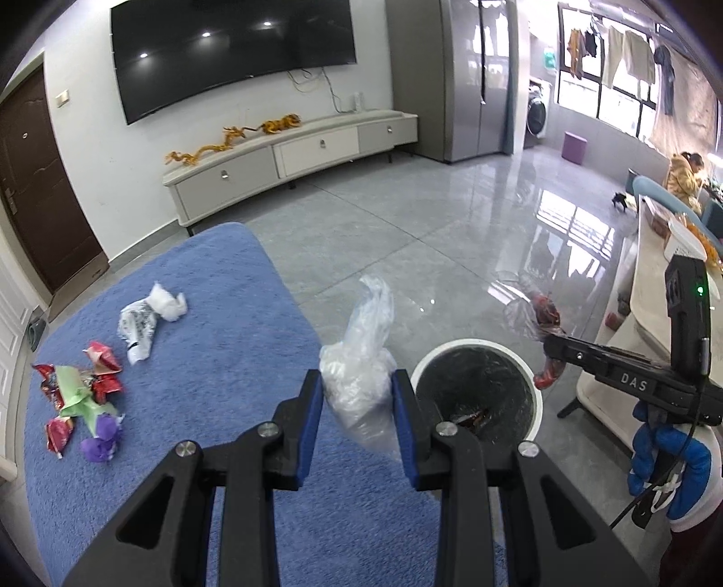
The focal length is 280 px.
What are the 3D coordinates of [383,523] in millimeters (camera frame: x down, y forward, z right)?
(156, 152, 18)

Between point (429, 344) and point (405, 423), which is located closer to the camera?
point (405, 423)

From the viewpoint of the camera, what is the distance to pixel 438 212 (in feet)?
4.41

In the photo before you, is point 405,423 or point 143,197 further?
point 143,197

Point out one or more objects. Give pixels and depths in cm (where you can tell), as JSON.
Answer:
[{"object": "grey fridge", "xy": [470, 77]}, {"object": "TV cabinet", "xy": [294, 154], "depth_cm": 145.7}, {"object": "round white trash bin", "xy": [479, 348], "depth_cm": 48.5}, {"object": "crumpled clear plastic bag", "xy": [362, 357]}, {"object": "blue cloth", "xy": [217, 343], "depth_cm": 27.5}]

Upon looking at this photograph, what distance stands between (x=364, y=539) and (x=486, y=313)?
848mm

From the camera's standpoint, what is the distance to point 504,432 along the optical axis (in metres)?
0.45

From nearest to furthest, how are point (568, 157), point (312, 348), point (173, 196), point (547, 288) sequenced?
point (312, 348) → point (547, 288) → point (173, 196) → point (568, 157)

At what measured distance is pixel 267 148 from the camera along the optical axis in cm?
133.7

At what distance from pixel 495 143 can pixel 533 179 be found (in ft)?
1.78

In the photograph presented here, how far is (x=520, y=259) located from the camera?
1.05m

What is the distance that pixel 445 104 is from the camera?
153.3cm

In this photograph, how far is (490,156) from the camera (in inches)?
82.53

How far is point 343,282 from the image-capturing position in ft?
3.36

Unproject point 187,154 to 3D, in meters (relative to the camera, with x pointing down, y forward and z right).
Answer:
(-0.858, 1.193, -0.972)

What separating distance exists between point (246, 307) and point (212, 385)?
0.10 m

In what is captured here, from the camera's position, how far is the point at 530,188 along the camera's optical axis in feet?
5.28

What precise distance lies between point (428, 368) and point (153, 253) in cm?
172.8
